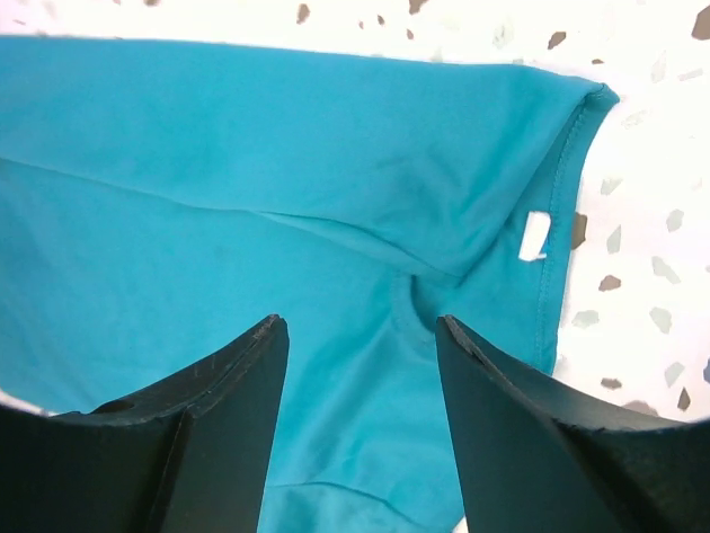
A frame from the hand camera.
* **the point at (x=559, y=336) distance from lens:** 0.25 m
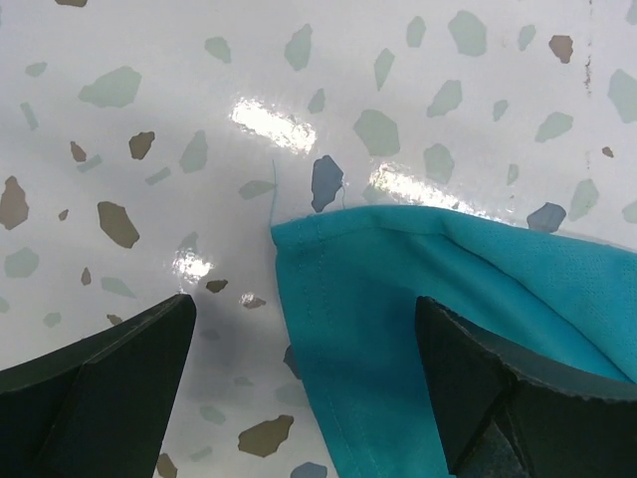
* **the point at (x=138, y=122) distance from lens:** 0.15 m
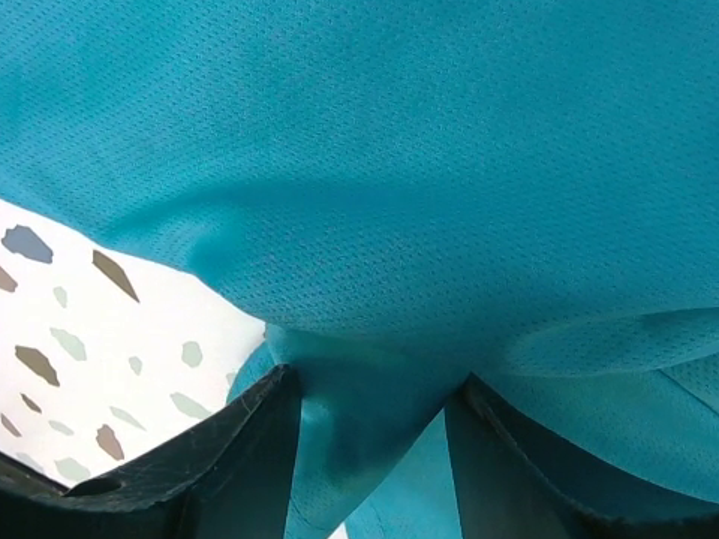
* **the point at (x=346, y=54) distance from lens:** 0.11 m
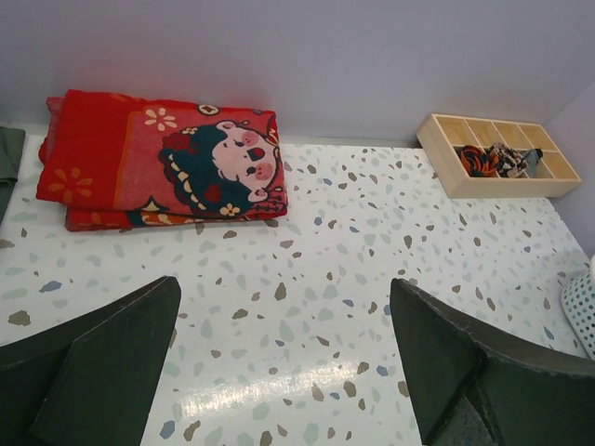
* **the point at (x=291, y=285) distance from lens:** 0.46 m
